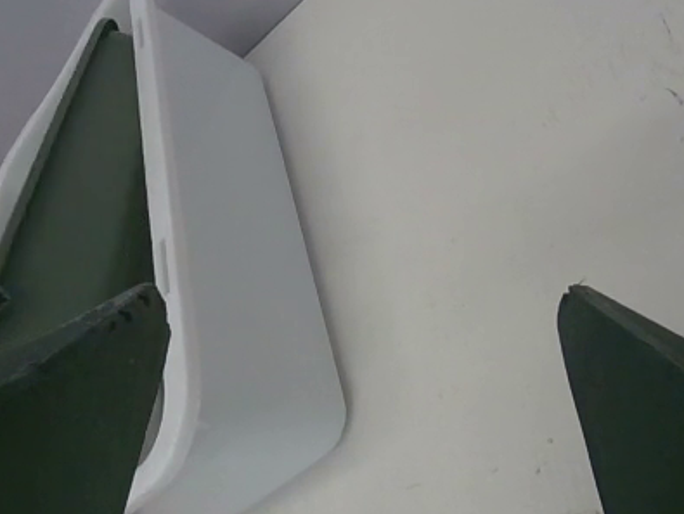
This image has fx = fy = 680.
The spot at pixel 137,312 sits 0.133 m from the camera.
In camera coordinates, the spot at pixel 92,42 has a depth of 0.519 m.
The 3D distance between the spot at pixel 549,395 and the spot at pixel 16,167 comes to 0.550 m.
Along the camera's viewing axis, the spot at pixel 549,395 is 0.342 m out.
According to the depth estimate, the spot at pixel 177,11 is 0.626 m from the camera.
